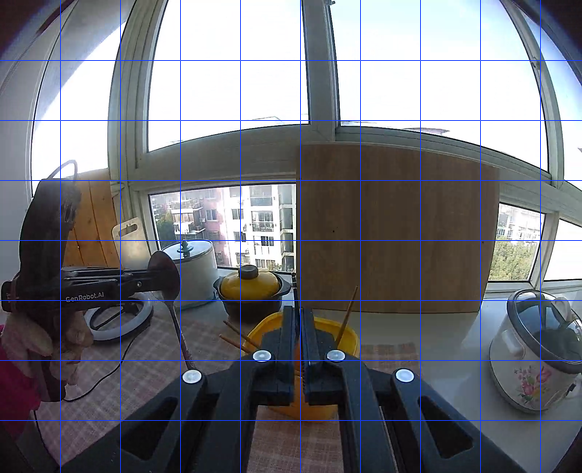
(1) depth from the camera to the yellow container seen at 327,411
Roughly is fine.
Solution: 26 cm
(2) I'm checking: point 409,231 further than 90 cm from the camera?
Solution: No
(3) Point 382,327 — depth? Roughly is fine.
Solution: 49 cm
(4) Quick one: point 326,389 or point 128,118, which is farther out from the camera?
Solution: Point 128,118
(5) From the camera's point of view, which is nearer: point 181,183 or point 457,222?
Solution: Point 457,222
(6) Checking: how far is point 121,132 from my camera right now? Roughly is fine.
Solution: 56 cm
